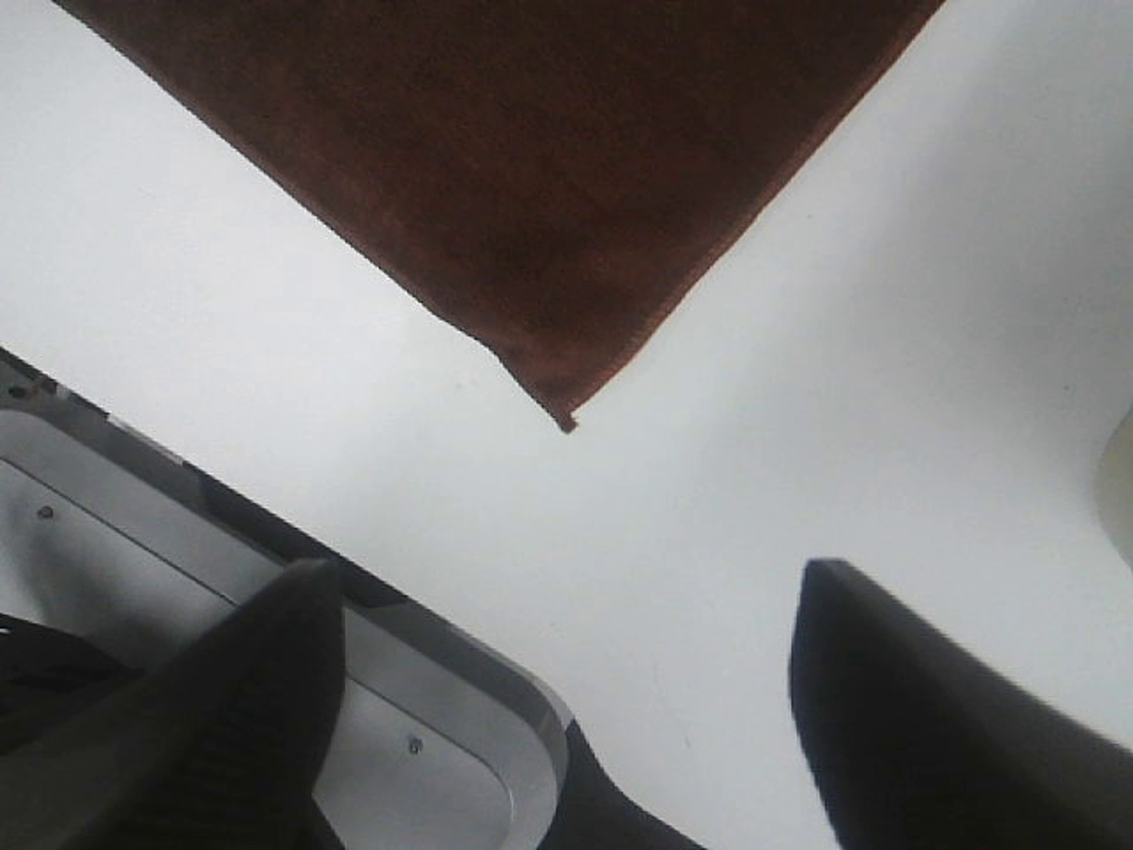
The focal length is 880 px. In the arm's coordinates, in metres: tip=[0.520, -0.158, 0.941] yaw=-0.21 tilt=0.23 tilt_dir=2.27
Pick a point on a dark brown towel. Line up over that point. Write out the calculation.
Dark brown towel: at (544, 163)
Spot straight below the gripper: (657, 365)
Gap right in the picture: about -0.041 m
Gap up in the picture: about 0.067 m
Picture right, in the arm's axes = (cos(yaw), sin(yaw)) = (cos(-0.21), sin(-0.21)) = (0.978, -0.208)
Picture up, in the arm's axes = (-sin(yaw), cos(yaw)) = (0.208, 0.978)
Move = gap right * picture right + gap up * picture up = -0.041 * (0.978, -0.208) + 0.067 * (0.208, 0.978) = (-0.026, 0.074) m
Target = tip + move = (0.520, -0.158) + (-0.026, 0.074) = (0.494, -0.084) m
Length of the move = sqrt((-0.026)^2 + 0.074^2) = 0.078 m
Lined up to begin with (within 0.02 m)? 0.078 >= 0.02, so no
